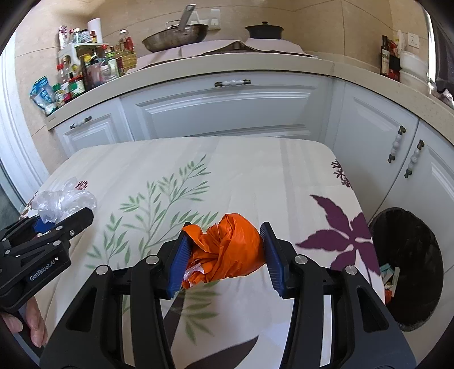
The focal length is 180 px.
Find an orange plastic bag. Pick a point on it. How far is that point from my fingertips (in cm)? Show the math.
Where the fingertips would meet: at (229, 231), depth ≈ 12.9 cm
Orange plastic bag: at (230, 249), depth ≈ 9.0 cm
Forward = object depth − fingertip depth = 9.0 − 12.9 = -3.9 cm
Right of the fingertips ≈ 0.0 cm
Down from the fingertips ≈ -0.1 cm
Total distance = √(forward² + right² + down²) = √((-3.9)² + 0.0² + (-0.1)²) = 3.9 cm
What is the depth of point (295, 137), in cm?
68.5
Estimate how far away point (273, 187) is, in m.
0.236
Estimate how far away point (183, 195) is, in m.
0.238
